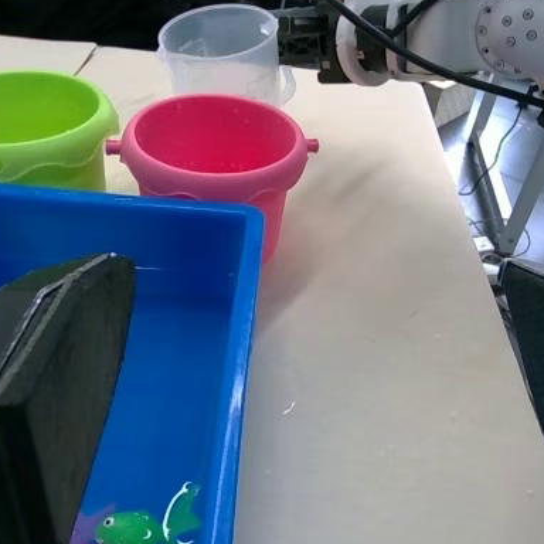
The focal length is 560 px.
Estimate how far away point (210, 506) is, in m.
0.18
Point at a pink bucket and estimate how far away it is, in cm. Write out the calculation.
Location: (204, 148)
Edges: (138, 113), (285, 192)
Size in pixels = √((285 - 138)² + (192 - 113)²) = 167 px
Actual size ≈ 10.7 cm
Depth = focal length · actual size / size in pixels = 560 · 10.7 / 167 = 35.9 cm
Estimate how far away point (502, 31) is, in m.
0.33
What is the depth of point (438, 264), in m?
0.41
